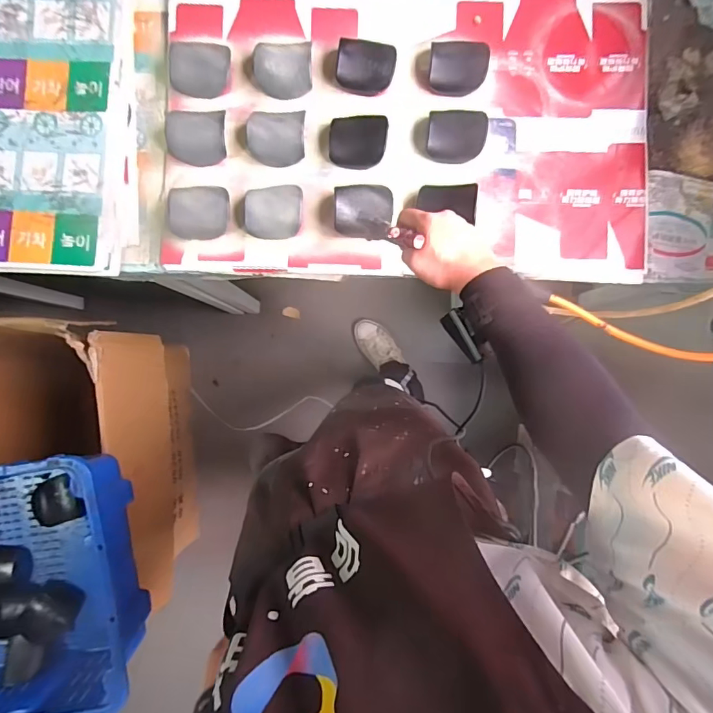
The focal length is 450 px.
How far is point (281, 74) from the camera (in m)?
0.710
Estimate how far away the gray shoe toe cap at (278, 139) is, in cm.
72.7
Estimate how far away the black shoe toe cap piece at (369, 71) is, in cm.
73.2
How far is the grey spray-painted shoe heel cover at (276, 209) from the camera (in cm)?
71.6
